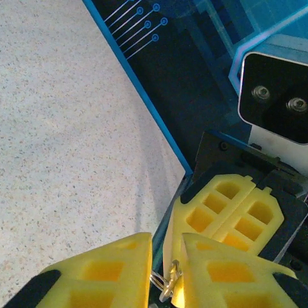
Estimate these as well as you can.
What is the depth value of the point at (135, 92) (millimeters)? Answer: 616 millimeters
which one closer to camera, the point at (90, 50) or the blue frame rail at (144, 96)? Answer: the point at (90, 50)
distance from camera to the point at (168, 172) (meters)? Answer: 0.579 meters
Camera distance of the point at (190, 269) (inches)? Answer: 2.6 inches
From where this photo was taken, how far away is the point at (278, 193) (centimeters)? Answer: 12.1 centimeters
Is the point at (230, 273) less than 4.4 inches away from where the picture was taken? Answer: yes
